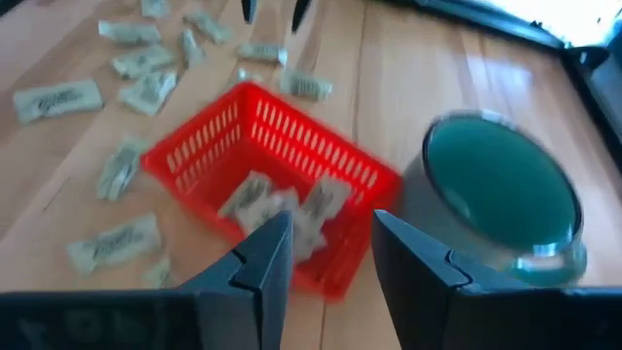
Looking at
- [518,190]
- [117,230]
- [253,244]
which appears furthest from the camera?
[518,190]

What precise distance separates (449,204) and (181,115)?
24.2 cm

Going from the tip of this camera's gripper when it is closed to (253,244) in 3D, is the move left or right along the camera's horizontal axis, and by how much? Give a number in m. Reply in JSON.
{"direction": "left", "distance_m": 0.024}

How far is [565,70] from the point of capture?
0.522m

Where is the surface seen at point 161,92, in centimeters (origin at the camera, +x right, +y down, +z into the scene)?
(-14.0, -7.7, 30.0)

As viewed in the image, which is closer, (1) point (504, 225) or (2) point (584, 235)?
(1) point (504, 225)

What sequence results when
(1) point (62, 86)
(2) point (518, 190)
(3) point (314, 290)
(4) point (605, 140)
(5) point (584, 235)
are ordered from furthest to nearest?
(4) point (605, 140), (5) point (584, 235), (1) point (62, 86), (2) point (518, 190), (3) point (314, 290)

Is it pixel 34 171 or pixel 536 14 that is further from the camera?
pixel 536 14

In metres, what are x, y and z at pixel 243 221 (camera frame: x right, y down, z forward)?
(-0.048, 0.035, 0.233)

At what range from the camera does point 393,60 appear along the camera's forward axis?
426 mm

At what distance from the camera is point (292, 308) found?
0.224 m

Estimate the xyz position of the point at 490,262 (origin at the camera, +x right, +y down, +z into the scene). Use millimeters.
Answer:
(114, 56, 199)

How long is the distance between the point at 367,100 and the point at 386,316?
232 millimetres

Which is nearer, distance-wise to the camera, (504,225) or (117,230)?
(117,230)

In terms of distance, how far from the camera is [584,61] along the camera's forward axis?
0.511m

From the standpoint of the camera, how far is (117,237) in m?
0.217

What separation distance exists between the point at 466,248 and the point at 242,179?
176mm

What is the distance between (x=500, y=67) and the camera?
479 millimetres

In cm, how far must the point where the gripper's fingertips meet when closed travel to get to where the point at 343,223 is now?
16.1

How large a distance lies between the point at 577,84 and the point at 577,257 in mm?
422

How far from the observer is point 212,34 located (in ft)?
1.205

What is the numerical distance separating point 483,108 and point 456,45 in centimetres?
13.7

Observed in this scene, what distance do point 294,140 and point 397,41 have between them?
11.17 inches

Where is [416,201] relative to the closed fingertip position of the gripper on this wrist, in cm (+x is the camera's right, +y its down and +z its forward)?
(6.2, 0.0, 10.5)

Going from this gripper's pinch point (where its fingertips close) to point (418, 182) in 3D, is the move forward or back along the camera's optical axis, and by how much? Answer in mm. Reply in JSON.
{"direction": "forward", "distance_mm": 101}

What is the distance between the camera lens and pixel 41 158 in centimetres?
24.4

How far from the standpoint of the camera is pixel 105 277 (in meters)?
0.209
